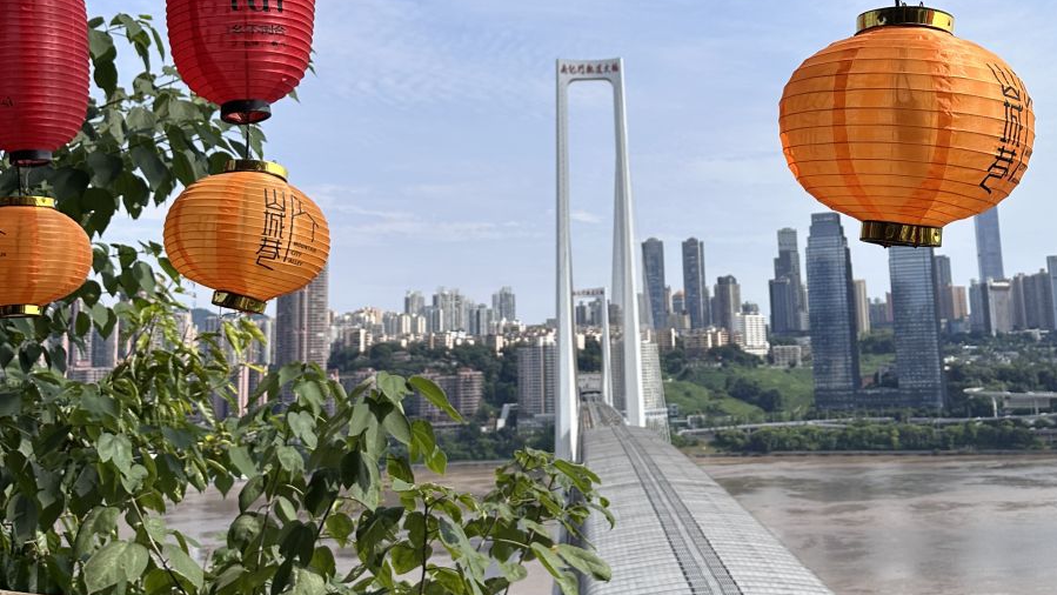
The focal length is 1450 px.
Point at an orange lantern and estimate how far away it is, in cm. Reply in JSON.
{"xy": [907, 126], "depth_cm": 166.5}
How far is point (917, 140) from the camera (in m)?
1.668
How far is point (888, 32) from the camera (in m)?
1.679
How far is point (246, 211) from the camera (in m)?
2.112
